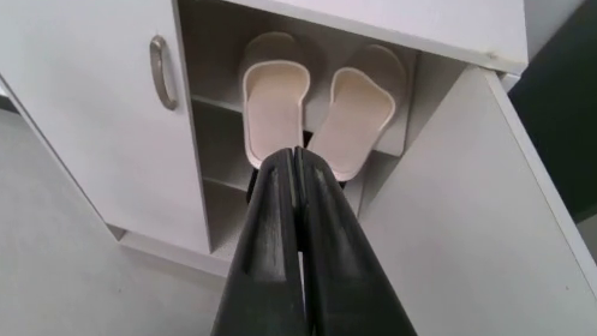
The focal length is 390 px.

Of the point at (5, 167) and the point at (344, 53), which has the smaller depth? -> point at (344, 53)
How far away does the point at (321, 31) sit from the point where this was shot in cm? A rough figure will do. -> 59
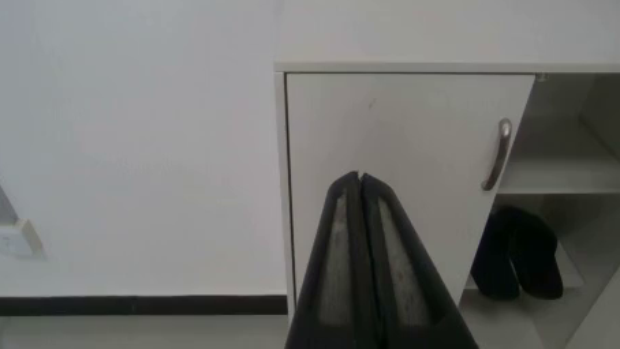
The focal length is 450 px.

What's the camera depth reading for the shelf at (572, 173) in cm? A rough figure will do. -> 63
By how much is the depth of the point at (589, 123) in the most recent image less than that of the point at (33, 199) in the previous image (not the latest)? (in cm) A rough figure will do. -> 29
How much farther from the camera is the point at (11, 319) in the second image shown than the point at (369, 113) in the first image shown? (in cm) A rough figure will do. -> 54
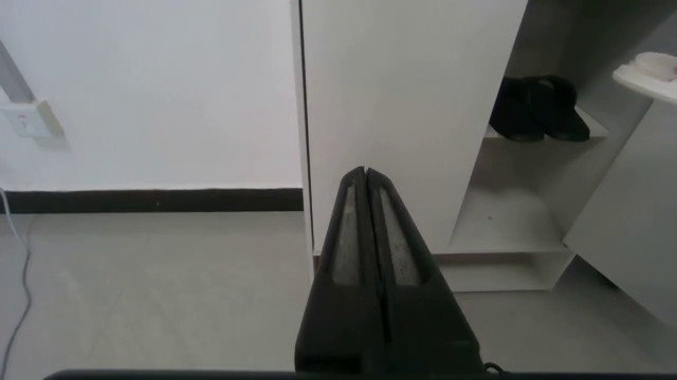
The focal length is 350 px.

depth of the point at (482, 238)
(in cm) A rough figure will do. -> 65
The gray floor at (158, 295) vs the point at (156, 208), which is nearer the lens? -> gray floor at (158, 295)
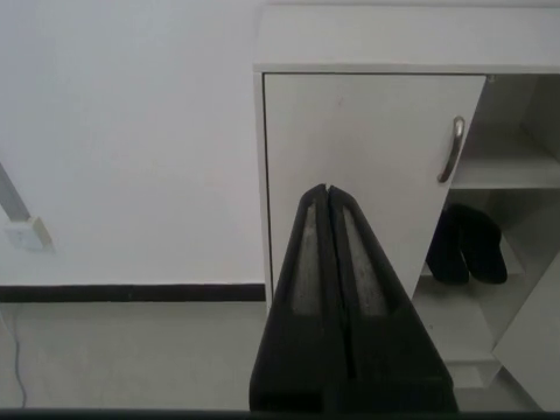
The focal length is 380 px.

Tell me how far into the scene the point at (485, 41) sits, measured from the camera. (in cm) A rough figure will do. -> 44
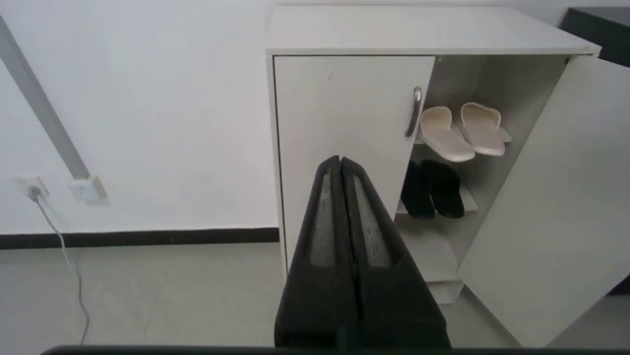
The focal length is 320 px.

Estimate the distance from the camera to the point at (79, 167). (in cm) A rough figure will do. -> 88
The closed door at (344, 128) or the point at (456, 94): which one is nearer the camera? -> closed door at (344, 128)
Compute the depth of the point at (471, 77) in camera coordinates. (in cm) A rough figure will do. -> 78
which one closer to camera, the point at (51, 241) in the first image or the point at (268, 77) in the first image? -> point at (268, 77) in the first image
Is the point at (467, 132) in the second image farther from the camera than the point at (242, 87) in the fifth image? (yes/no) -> No
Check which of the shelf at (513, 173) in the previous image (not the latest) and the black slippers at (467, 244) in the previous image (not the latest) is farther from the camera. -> black slippers
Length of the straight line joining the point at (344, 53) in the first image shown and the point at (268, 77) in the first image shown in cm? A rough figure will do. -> 13
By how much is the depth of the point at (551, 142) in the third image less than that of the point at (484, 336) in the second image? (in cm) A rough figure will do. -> 18
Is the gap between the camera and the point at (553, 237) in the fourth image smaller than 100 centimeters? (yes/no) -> Yes
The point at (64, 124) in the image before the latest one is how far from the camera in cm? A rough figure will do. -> 74
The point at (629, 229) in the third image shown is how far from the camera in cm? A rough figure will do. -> 52
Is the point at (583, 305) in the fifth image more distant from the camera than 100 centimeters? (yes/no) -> No
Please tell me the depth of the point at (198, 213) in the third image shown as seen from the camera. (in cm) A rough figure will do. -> 87
